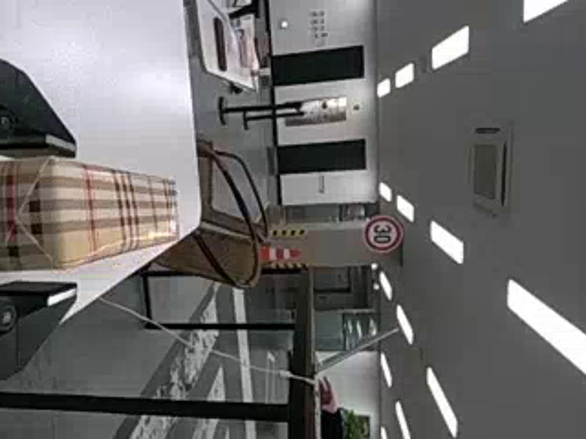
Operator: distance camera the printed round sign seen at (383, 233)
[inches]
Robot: About 186.6 in from the camera.
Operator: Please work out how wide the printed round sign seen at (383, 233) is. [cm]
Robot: Around 43.1 cm, I'd say.
